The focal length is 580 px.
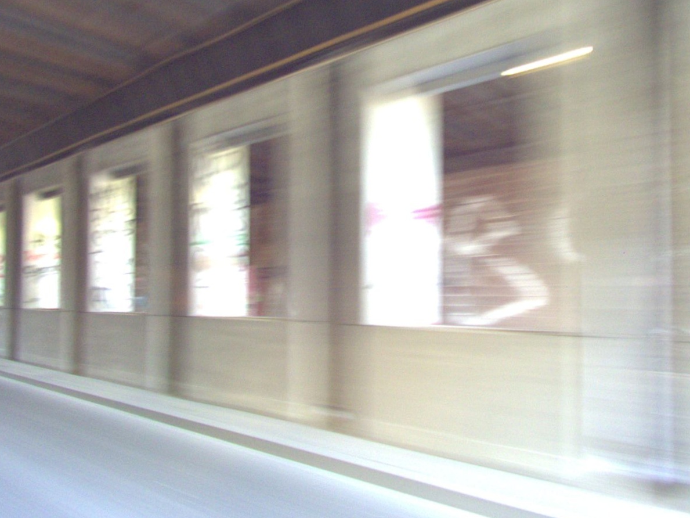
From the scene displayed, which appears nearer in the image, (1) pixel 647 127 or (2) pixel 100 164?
(1) pixel 647 127

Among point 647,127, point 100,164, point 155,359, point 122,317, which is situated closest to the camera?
point 647,127

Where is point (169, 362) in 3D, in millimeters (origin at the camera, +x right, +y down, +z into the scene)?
(-2539, 1460, 8412)

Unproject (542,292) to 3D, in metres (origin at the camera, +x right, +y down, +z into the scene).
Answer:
(3.78, 0.63, 10.98)

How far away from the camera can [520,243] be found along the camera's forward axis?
11.3m

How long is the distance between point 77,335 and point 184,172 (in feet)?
13.4

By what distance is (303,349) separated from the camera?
6.22 m

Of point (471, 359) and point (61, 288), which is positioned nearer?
point (471, 359)

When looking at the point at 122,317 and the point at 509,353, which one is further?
the point at 122,317

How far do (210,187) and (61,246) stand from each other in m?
4.52

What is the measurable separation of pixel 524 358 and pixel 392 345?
1293mm

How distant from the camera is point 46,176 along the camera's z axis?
446 inches

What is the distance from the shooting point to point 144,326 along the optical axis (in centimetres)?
846

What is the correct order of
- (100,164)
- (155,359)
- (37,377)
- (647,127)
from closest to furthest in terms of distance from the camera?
(647,127) < (155,359) < (100,164) < (37,377)

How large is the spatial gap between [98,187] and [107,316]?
83.2 inches

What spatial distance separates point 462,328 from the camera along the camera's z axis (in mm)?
5531

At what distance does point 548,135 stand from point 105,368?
7752 mm

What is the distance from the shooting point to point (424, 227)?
6.02 m

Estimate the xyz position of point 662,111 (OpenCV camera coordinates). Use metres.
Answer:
(2.20, -0.99, 4.00)

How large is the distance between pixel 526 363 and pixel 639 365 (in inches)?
31.5

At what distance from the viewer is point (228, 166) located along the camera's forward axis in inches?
315

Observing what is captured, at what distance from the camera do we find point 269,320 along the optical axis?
7.48 metres

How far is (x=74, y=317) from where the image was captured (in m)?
10.5
